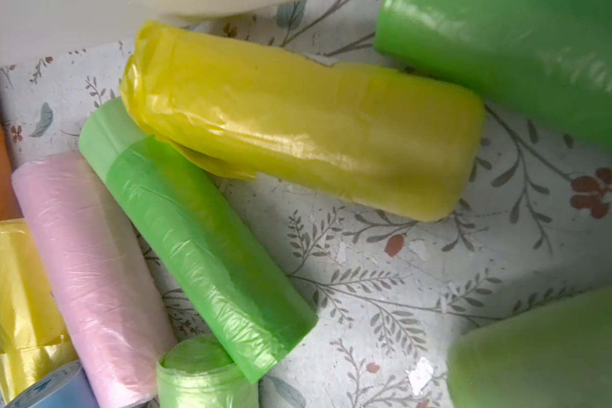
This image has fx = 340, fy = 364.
Operator: Viewing this photo the right way up, on which side of the yellow roll @ x=368, y=134 does the pink roll @ x=107, y=295 appear: left or right?
Robot: left
Operator: Imagine walking toward the camera from a point far beyond both objects along its line of sight. Which would you reach second, the pink roll @ x=107, y=295 or the yellow roll @ x=368, y=134?
Robot: the yellow roll
Operator: A robot computes the horizontal offset from the yellow roll @ x=368, y=134 to the pink roll @ x=107, y=295 in image pixels, with x increasing rightward. Is that offset negative or positive?
Robot: negative
Operator: If a robot cleared objects in order of distance from the camera, farthest first, would the pink roll @ x=107, y=295 be cleared before the yellow roll @ x=368, y=134?
Robot: yes
